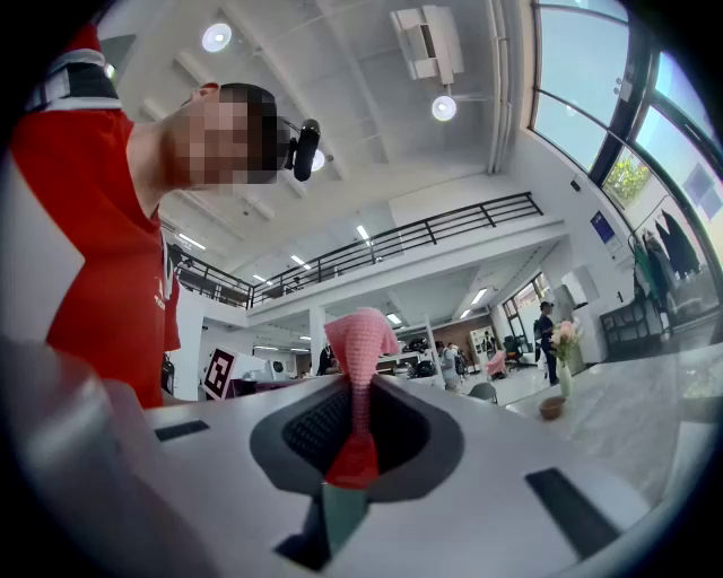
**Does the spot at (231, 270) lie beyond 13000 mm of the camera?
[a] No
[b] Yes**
a

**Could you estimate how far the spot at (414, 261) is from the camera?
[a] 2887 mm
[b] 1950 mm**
a

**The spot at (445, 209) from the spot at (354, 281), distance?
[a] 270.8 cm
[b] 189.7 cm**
a

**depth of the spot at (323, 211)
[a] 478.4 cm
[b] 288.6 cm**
a

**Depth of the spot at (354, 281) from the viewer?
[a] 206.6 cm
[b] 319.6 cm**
b

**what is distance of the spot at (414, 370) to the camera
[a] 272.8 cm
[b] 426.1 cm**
a

